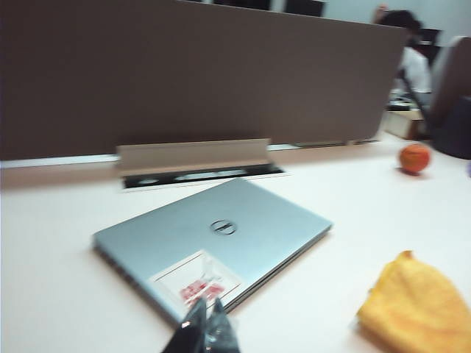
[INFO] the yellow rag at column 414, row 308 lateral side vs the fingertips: right
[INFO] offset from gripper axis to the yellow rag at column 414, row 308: right 9 inches / down 10 inches
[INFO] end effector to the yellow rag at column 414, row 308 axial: 9 inches
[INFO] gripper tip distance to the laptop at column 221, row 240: 16 inches
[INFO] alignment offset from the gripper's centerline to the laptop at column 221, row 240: left 1 inch / down 10 inches
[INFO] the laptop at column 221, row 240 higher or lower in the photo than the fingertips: higher
